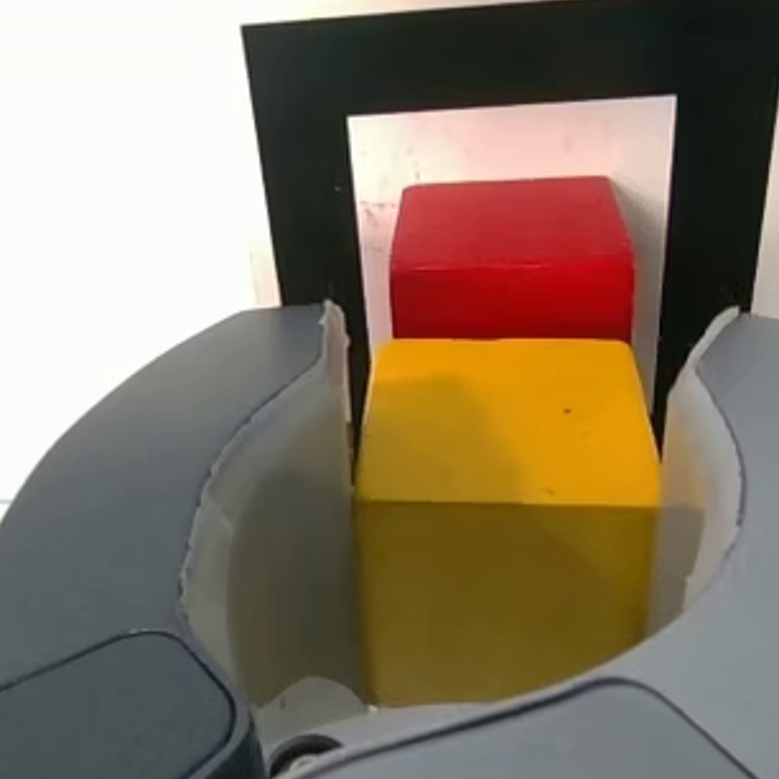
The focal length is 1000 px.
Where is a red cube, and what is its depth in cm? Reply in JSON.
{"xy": [507, 258], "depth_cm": 16.3}
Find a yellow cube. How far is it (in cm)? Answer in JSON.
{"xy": [507, 467], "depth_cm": 13.0}
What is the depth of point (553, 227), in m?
0.17
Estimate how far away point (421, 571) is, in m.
0.13
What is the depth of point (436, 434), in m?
0.14
